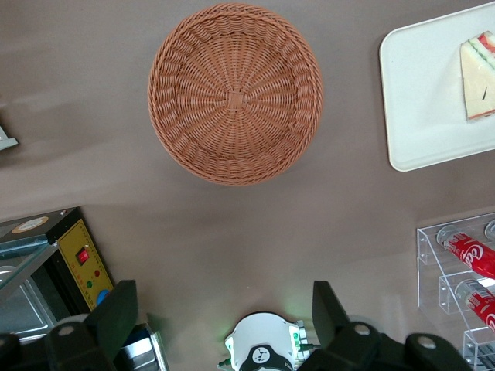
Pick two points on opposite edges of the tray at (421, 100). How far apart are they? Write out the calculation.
Physical span ~ 26.8 cm
Opposite edges: (436, 18), (448, 160)
Apparent span = sqrt((448 - 436)**2 + (160 - 18)**2) = 143 px
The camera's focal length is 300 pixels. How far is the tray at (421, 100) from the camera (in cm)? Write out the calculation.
Distance = focal length * physical span / apparent span = 300 * 26.8 / 143 = 56.2 cm
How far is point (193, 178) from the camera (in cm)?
60.5
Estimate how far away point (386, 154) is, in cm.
60.3
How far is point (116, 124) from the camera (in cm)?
56.2
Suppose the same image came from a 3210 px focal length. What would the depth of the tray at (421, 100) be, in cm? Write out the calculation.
Distance = focal length * physical span / apparent span = 3210 * 26.8 / 143 = 601.6 cm
